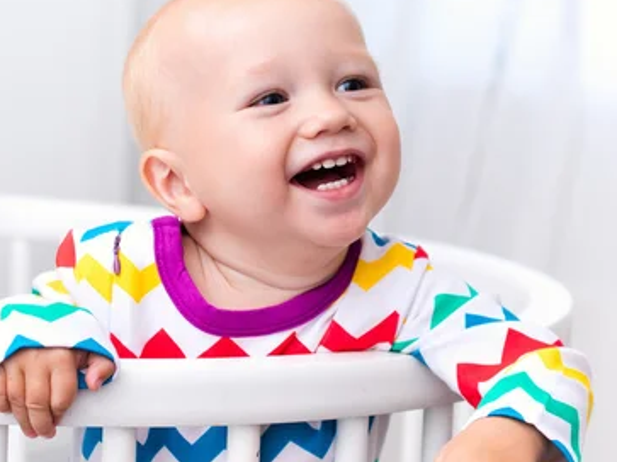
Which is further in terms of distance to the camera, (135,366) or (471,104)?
(471,104)

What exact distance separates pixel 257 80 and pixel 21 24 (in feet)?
3.76

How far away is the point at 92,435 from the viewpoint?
2.84ft

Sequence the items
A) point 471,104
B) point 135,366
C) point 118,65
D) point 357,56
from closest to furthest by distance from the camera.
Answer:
point 135,366, point 357,56, point 471,104, point 118,65

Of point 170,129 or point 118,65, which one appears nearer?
point 170,129

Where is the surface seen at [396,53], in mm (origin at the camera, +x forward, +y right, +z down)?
(1612, 105, -212)

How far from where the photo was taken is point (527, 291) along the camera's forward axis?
105 cm

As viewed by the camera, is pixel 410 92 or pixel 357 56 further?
pixel 410 92

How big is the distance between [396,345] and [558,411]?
0.14 m

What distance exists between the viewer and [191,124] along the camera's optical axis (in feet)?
2.77

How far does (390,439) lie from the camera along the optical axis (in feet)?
5.85

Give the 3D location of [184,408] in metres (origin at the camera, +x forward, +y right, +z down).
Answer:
(0.70, -0.06, 0.09)

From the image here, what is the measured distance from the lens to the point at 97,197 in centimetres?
201

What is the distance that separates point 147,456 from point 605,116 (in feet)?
2.44

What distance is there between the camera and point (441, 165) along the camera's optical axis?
5.21 feet

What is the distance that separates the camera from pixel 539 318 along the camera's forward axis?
3.01 feet

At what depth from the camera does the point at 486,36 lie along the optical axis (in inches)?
59.8

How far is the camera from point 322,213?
80 cm

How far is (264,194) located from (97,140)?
122 cm

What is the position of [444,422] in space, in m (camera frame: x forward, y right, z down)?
(0.81, 0.08, 0.11)

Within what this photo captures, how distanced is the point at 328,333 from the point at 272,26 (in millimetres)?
196

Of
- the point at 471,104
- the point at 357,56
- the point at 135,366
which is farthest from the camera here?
the point at 471,104

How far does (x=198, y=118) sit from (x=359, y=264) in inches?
5.7
